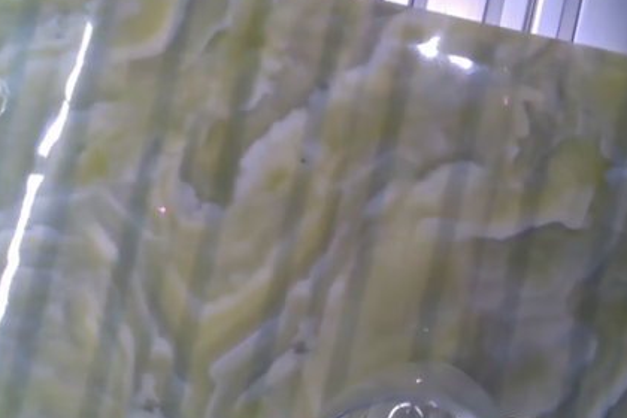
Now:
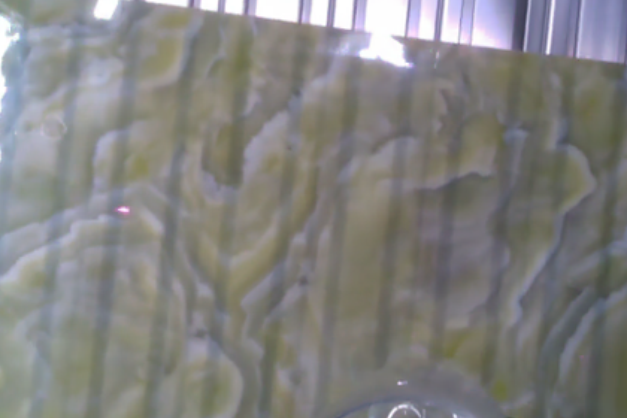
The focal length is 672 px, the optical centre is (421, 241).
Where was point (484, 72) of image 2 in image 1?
[588, 82]
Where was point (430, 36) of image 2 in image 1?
[517, 26]
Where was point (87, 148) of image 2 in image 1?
[30, 132]
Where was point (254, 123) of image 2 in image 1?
[259, 121]
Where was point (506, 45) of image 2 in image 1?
[624, 50]
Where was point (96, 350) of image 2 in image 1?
[6, 410]
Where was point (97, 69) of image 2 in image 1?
[57, 27]
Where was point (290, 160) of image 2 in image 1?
[302, 177]
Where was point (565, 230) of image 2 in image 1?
out of view
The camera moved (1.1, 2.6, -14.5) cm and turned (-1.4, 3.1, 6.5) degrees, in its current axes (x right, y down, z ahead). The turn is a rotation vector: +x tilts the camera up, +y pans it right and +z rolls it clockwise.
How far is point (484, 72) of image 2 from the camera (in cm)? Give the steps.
Match in image 1: (588, 82)
Lens distortion: small
Corrected for the turn = (588, 82) rotated by (1.4, -3.1, -6.5) degrees = (531, 51)
Shift in x = 531 − 484 = 47 px
Pixels from centre = 531 − 421 = 110 px
Depth = (focal length × move right − pixels from centre × move ahead) / shift = (672 × 1.1 − 110 × (-14.5)) / 47 = (739.2 − (-1595)) / 47 = 2334.2 / 47 = 49.7 cm
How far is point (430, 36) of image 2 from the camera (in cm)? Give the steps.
Match in image 1: (517, 26)
Lens distortion: small
Corrected for the turn = (517, 26) rotated by (1.4, -3.1, -6.5) degrees = (455, 1)
Shift in y = 1 − 36 = -35 px
Pixels from centre = 1 − 241 = -240 px
Depth = (focal length × move down − pixels from centre × move ahead) / shift = (672 × 2.6 − (-240) × (-14.5)) / (-35) = (1747.2 − 3480) / (-35) = -1732.8 / (-35) = 49.5 cm
